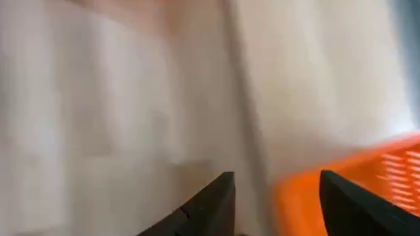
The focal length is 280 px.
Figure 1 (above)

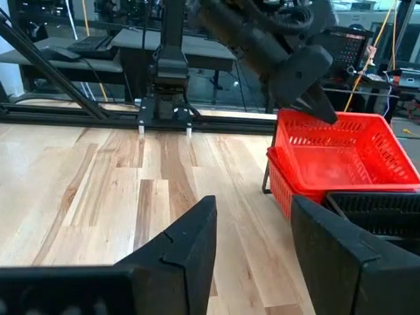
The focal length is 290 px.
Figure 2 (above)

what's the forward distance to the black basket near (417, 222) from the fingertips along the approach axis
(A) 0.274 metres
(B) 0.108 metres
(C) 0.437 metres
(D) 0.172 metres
(D)
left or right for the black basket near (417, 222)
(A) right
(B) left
(A)
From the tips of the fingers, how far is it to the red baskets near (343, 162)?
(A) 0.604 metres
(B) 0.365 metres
(B)
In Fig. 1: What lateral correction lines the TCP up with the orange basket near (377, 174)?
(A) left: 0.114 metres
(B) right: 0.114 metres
(B)
